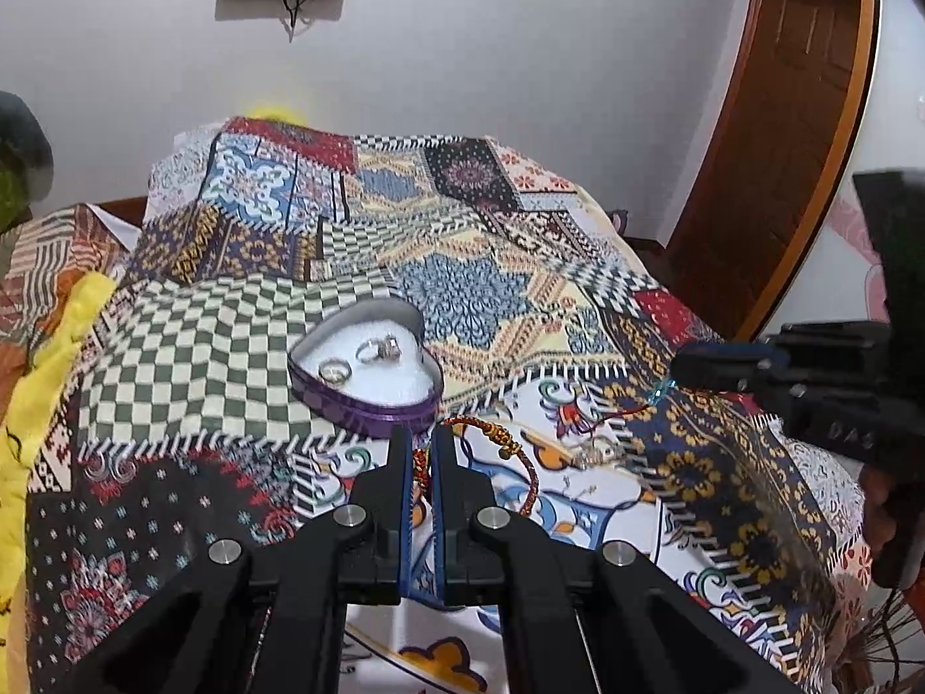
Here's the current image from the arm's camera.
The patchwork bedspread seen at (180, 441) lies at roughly 21.9 cm from the camera.
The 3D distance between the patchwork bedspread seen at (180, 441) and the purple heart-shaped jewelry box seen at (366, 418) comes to 12.4 cm.
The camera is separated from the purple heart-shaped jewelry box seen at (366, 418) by 24.1 cm.
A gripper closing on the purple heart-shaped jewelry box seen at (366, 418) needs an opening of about 9.6 cm.
